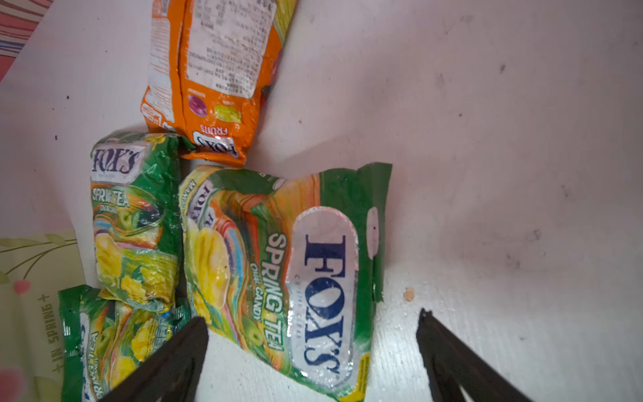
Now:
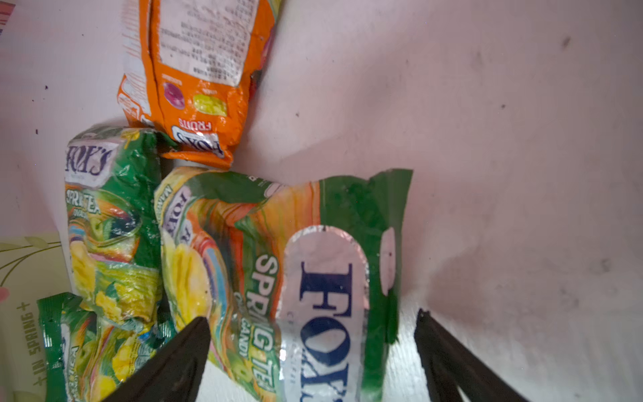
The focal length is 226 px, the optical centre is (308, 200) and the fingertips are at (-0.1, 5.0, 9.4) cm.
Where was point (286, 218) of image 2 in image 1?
[293, 202]
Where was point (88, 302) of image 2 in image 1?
[112, 288]
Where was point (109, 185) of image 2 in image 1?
[138, 181]
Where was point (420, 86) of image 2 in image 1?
[398, 98]
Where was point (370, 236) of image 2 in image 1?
[359, 214]
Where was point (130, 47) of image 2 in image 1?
[158, 65]
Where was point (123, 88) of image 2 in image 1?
[146, 98]
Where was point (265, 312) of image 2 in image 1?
[277, 277]
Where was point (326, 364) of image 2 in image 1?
[326, 318]
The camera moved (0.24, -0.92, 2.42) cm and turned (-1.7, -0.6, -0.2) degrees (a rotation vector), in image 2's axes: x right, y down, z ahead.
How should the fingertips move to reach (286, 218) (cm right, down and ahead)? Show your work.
Same point in image 1: (293, 202)
Lens distortion: small
With the camera's turn undone = (293, 202) rotated by (1.7, 0.6, 0.2) degrees = (295, 195)
Shift in y = 195 - 218 = -23 px
Pixels from centre = 195 - 200 = -5 px
Depth = (focal length * move down - pixels from centre * move ahead) / shift = (226 * (-0.92) - (-5) * 2.42) / (-23) = (-207.92 - (-12.1)) / (-23) = -195.82 / (-23) = 8.5 cm
Right of the camera = (x - centre x) * depth / focal length = (286 - 308) * 8.5 / 226 = -0.8 cm
Down from the camera = (y - centre y) * depth / focal length = (218 - 200) * 8.5 / 226 = 0.7 cm
Offset = (right, down, depth) - fingertips = (-0.8, 0.7, 8.5) - (-0.1, 5.0, 9.4) = (-0.7, -4.3, -0.9) cm
Is that point where the fingertips would close? no
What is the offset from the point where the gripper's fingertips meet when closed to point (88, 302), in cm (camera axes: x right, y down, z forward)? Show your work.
Same point in image 1: (112, 288)
Lens distortion: small
With the camera's turn undone = (112, 288) rotated by (1.7, 0.6, 0.2) degrees = (118, 279)
Shift in x = 118 - 88 = 30 px
Pixels from centre = 118 - 308 = -190 px
Depth = (focal length * move right - pixels from centre * move ahead) / shift = (226 * 0.24 - (-190) * 2.42) / 30 = (54.24 - (-459.8)) / 30 = 514.04 / 30 = 17.1 cm
Right of the camera: about -16.7 cm
Down from the camera: about 7.3 cm
Offset = (right, down, depth) - fingertips = (-16.7, 7.3, 17.1) - (-0.1, 5.0, 9.4) = (-16.6, 2.3, 7.7) cm
Is that point where the fingertips would close? no
